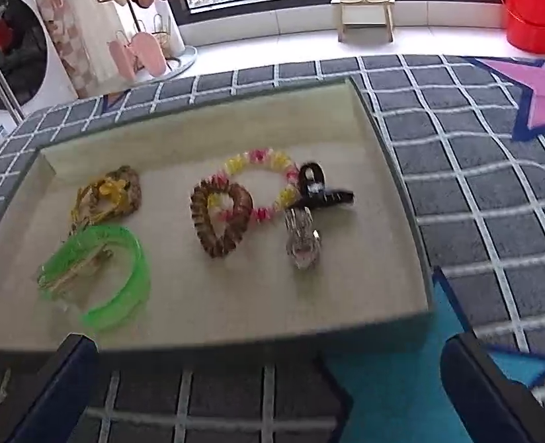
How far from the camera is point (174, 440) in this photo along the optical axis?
0.562 feet

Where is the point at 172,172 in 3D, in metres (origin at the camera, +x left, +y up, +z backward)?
(0.077, 0.038, -0.307)

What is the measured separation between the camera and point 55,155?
0.335 m

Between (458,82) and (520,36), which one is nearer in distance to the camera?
(458,82)

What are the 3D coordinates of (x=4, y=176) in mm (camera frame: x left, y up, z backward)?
(295, 49, -376)

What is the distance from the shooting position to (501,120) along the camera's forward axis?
0.287 meters

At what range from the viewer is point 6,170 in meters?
0.384

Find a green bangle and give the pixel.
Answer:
[127, 294]

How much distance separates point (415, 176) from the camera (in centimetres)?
26.4

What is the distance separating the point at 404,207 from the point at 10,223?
29.4 cm

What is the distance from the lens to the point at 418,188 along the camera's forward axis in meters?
0.255

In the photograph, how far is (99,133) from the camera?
1.074ft

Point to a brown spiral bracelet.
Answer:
(220, 218)

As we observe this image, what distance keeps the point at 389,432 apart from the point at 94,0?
1.986 metres

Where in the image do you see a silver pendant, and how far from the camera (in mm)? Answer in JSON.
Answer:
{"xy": [303, 241], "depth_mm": 227}

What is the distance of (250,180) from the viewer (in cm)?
28.2

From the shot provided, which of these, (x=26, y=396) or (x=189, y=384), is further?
(x=189, y=384)

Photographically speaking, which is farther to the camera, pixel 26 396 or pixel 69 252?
pixel 69 252

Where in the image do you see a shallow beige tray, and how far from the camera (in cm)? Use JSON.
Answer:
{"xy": [405, 195], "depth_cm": 20.7}

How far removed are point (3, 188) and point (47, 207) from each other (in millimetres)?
104

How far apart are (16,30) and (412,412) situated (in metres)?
1.830
